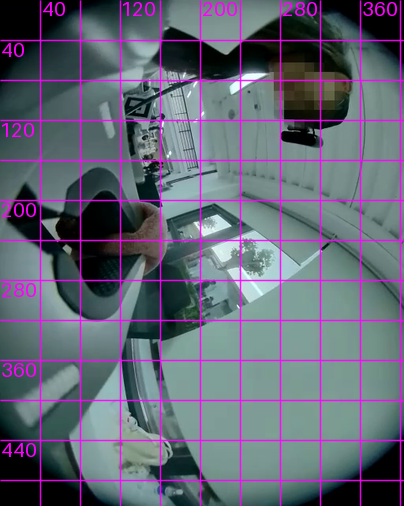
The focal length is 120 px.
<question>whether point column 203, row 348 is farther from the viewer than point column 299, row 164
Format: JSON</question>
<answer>{"estimate": false}</answer>
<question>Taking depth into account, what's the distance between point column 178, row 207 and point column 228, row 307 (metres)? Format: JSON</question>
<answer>{"estimate_m": 1.75}</answer>
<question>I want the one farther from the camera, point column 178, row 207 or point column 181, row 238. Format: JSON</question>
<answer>{"estimate": "point column 178, row 207"}</answer>
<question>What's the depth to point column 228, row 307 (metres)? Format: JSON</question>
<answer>{"estimate_m": 0.77}</answer>
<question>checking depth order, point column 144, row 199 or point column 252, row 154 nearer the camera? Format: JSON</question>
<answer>{"estimate": "point column 144, row 199"}</answer>
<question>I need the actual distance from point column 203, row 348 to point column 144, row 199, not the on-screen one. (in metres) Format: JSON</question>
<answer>{"estimate_m": 1.48}</answer>
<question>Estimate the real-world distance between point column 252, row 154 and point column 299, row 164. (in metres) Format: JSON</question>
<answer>{"estimate_m": 1.02}</answer>
